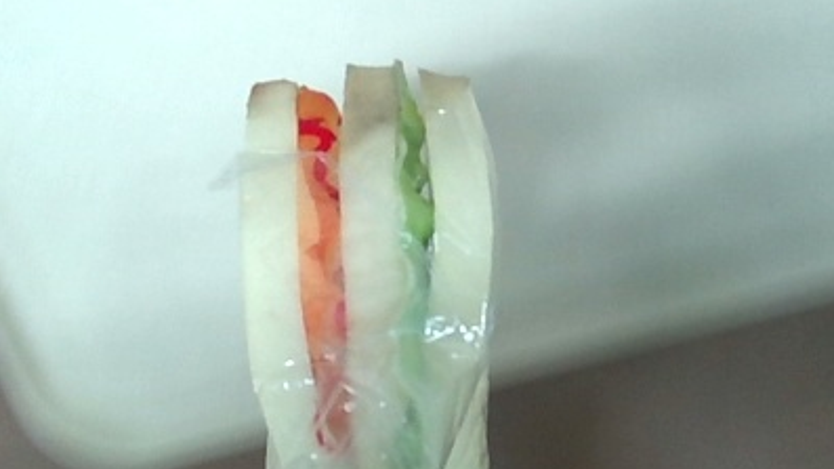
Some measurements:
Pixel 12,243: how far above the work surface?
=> 0.0 centimeters
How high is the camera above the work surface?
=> 26.5 centimeters
